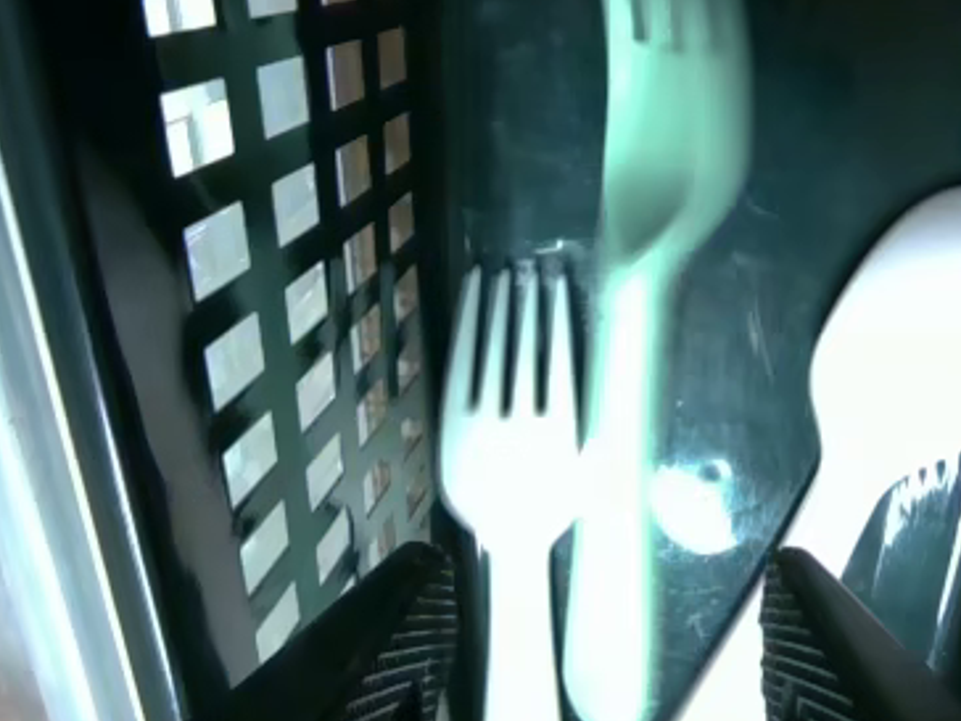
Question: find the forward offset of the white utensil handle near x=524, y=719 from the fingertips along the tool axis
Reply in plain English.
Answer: 55 mm ahead.

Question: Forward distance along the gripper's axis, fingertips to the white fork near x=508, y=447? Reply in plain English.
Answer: 58 mm along the approach axis.

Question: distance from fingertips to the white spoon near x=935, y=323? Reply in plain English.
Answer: My estimate: 79 mm.

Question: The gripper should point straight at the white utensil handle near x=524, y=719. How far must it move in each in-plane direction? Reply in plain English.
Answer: 17 mm left and 85 mm down should do it.

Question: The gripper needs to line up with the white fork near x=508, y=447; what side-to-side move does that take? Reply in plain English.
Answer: That's 17 mm left.

